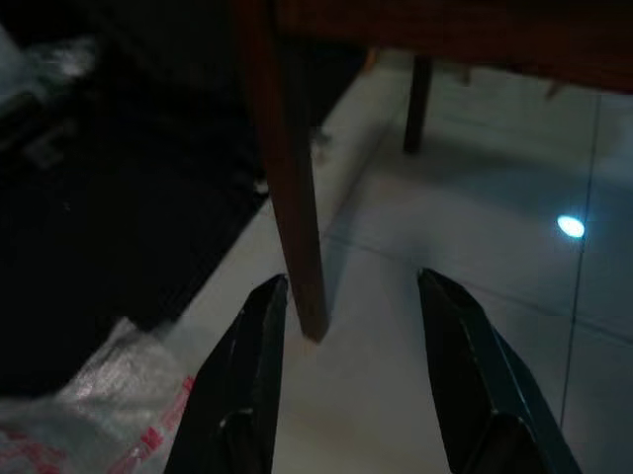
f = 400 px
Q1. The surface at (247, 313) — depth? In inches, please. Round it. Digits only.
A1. 4

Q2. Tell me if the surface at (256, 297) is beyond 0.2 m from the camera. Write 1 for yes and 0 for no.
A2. 0

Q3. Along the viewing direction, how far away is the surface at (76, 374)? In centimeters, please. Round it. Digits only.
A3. 68

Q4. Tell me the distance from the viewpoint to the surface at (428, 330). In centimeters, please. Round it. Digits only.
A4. 10

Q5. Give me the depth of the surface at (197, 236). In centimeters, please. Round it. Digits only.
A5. 90

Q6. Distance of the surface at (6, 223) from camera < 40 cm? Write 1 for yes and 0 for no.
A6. 0

